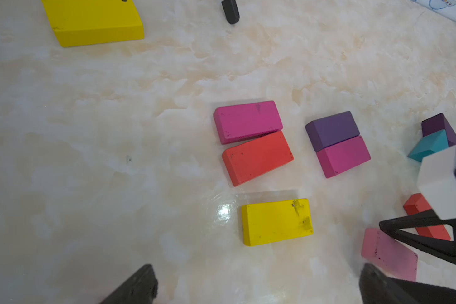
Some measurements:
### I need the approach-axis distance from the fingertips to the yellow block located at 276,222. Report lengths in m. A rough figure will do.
0.07

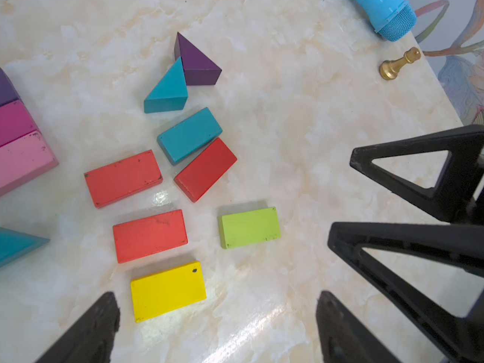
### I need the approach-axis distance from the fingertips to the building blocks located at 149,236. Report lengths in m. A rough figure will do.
0.11

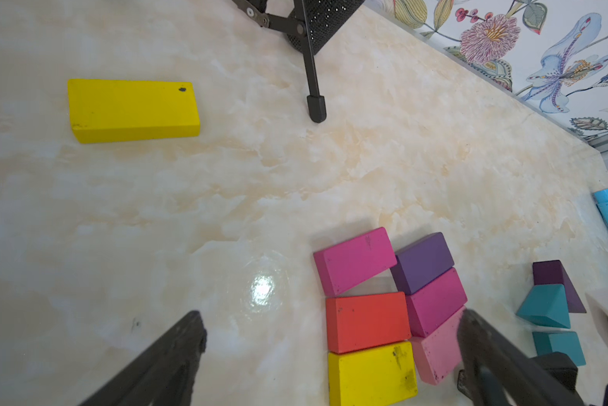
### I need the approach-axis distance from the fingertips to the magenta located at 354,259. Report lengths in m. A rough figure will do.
0.08

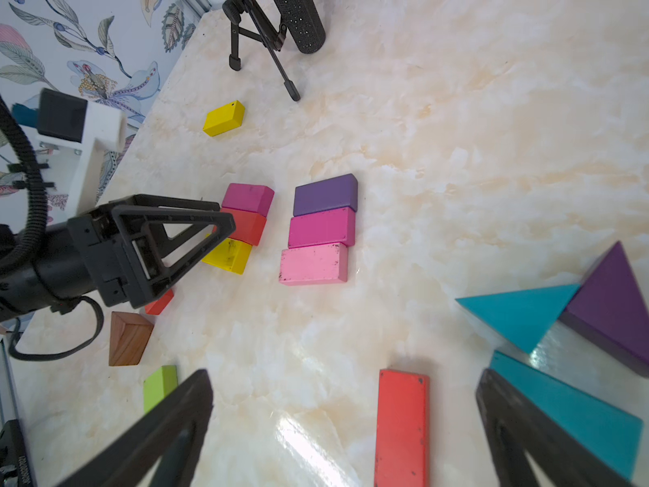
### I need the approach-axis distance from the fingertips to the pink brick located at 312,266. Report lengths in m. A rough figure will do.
0.13

